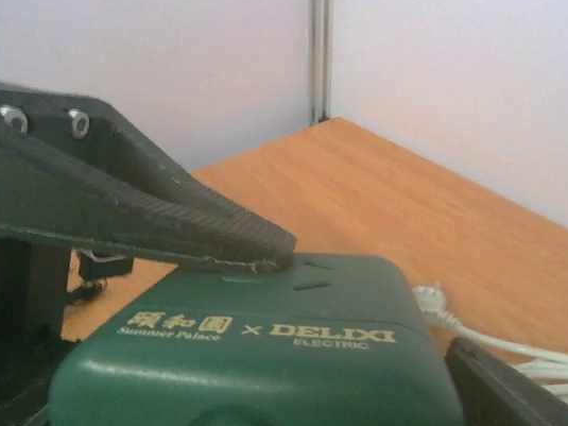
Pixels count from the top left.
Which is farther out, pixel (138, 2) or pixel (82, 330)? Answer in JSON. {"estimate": "pixel (138, 2)"}
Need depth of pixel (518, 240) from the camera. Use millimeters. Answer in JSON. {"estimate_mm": 481}
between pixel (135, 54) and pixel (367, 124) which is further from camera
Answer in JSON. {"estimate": "pixel (367, 124)"}
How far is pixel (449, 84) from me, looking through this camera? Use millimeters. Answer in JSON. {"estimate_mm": 555}
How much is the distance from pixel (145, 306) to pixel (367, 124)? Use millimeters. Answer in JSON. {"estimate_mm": 687}
